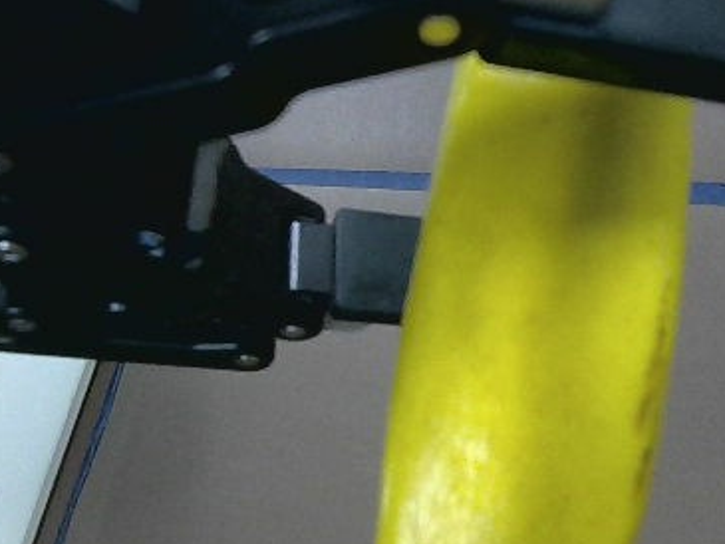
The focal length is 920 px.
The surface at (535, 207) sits 12 centimeters from the camera.
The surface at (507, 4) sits 10 centimeters from the camera.
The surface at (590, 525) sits 11 centimeters from the camera.
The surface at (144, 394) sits 54 centimeters from the camera.
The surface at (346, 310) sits 19 centimeters from the camera.
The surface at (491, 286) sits 12 centimeters from the camera.
